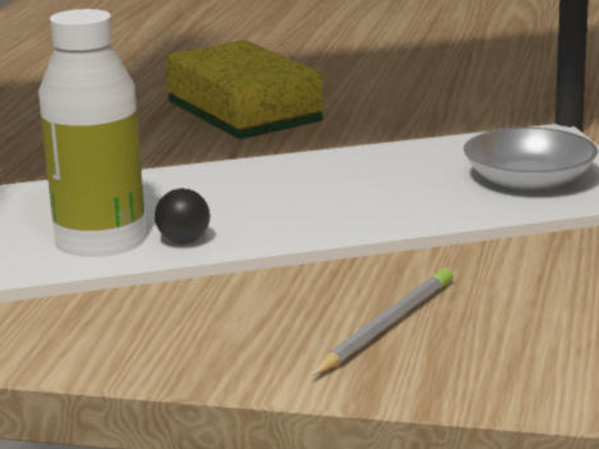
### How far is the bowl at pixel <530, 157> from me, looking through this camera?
919 mm

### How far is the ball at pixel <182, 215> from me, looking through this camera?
811 mm

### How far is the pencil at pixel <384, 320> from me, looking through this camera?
734 mm

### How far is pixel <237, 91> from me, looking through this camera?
989 mm

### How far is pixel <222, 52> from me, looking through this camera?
1067 mm

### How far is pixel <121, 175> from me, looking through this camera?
805 mm

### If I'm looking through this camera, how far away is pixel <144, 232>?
834 mm

